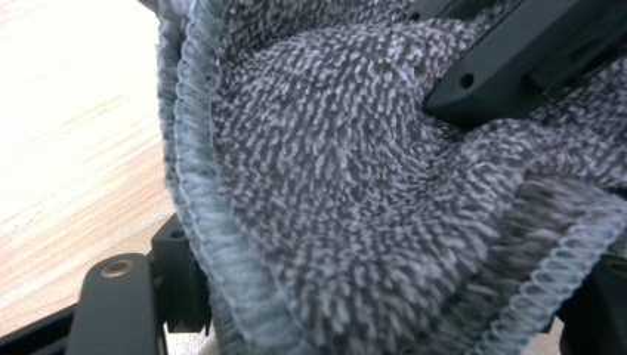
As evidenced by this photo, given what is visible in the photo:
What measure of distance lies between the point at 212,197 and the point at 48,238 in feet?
0.31

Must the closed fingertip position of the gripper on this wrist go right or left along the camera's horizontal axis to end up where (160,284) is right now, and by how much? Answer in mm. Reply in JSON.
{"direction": "left", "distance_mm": 38}

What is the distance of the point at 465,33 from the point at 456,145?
2.5 cm

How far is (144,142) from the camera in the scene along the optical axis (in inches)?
4.96

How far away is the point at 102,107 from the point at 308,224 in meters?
0.13

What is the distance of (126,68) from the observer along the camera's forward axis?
0.15 m

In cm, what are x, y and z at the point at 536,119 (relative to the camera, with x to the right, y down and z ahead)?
(4.5, -1.2, 6.5)

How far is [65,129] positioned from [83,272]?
64 mm

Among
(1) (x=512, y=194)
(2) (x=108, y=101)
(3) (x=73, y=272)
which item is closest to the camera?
(1) (x=512, y=194)

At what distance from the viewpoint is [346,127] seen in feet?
0.20

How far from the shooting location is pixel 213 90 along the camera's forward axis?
5.7cm

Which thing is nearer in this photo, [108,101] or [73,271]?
[73,271]

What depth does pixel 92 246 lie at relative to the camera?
10.5 centimetres

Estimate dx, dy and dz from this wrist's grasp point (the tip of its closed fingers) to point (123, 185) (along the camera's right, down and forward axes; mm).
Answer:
(-79, -5, 3)

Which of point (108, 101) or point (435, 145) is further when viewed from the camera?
point (108, 101)

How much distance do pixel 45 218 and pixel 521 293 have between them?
0.456 feet

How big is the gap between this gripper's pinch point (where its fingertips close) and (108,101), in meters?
0.11

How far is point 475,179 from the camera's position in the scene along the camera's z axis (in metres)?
0.06

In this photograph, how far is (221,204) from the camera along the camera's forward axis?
4.9 centimetres

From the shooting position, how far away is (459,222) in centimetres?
5.3

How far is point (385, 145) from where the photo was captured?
0.201 feet

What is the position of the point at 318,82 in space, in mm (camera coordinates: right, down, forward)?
(1, -19, 64)

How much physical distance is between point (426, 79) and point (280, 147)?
3.4cm

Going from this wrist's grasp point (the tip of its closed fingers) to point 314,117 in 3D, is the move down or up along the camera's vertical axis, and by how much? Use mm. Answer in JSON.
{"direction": "up", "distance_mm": 19}

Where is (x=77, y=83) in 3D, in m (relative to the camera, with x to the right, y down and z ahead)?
(-0.105, -0.042, 0.142)

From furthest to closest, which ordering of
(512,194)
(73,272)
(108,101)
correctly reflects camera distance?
(108,101) → (73,272) → (512,194)

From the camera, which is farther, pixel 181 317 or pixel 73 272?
pixel 73 272
